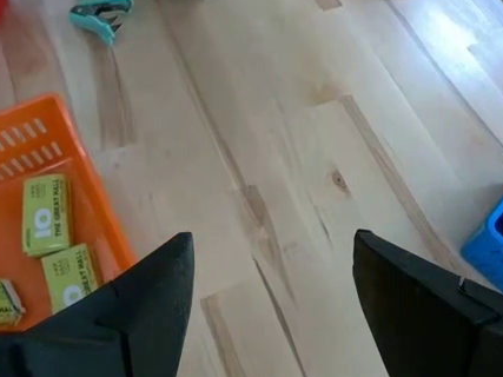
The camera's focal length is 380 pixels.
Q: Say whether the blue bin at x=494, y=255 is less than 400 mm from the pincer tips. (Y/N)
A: Y.
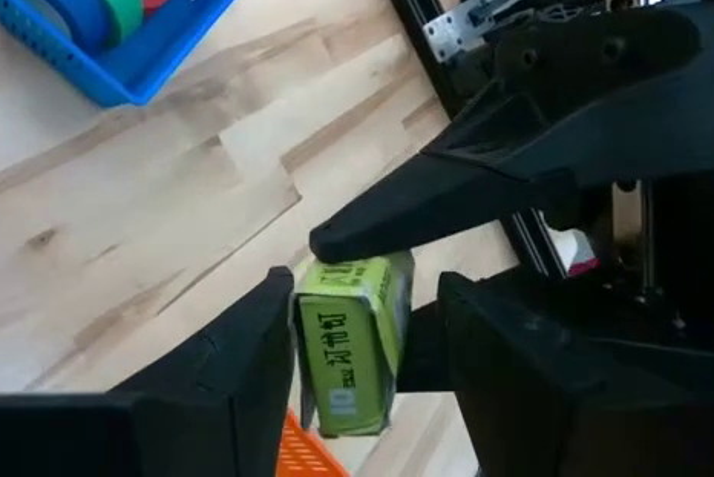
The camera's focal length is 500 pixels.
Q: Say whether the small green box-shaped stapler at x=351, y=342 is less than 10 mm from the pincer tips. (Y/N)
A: N.
